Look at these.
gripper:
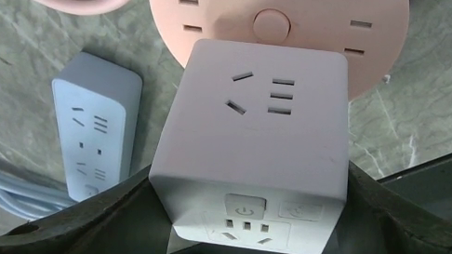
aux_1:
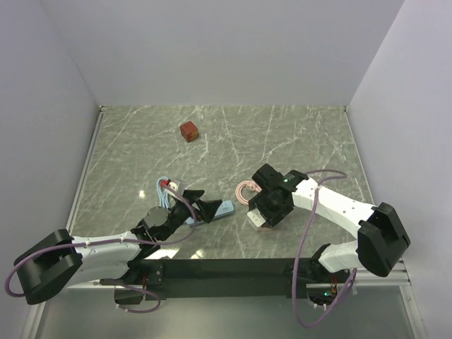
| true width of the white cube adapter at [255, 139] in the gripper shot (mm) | 59 |
